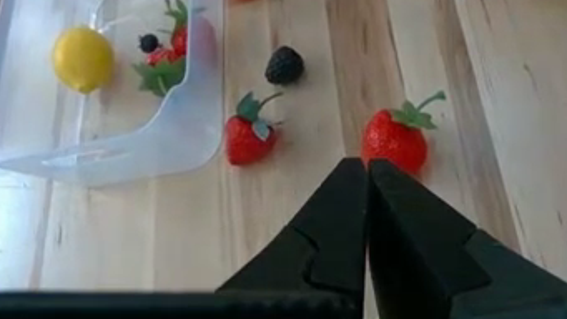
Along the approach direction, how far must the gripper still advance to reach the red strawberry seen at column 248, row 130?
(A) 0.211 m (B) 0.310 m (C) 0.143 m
A
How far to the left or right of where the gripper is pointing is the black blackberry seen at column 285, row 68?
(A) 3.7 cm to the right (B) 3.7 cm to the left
B
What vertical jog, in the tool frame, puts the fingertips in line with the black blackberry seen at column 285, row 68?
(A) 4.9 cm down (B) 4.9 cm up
A
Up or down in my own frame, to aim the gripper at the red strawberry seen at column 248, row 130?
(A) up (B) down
B
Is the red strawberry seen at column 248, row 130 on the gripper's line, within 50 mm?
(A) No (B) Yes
A
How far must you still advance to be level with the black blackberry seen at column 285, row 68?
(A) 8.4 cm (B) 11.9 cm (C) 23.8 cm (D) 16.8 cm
C
